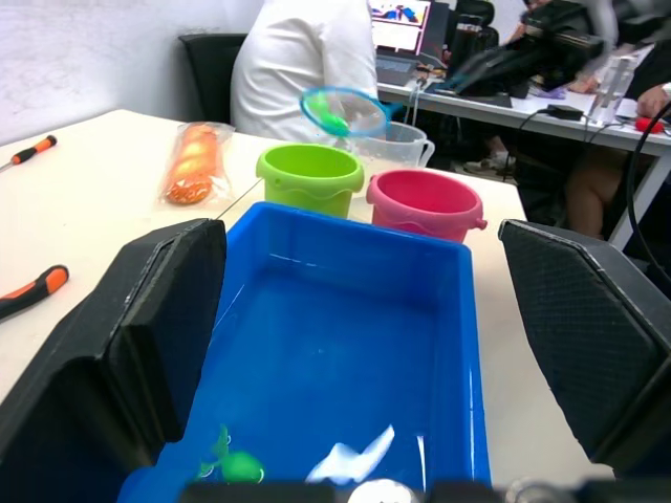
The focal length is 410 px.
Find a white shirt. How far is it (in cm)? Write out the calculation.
Location: (304, 44)
Edges: (234, 71), (375, 71)
Apparent size = 375 - 234 = 141 px
Real size: about 33.8 cm
Distance = focal length * real size / apparent size = 410 * 33.8 / 141 = 98.3 cm
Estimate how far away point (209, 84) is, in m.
0.972
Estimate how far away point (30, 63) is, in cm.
65.2
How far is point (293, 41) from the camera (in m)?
0.940
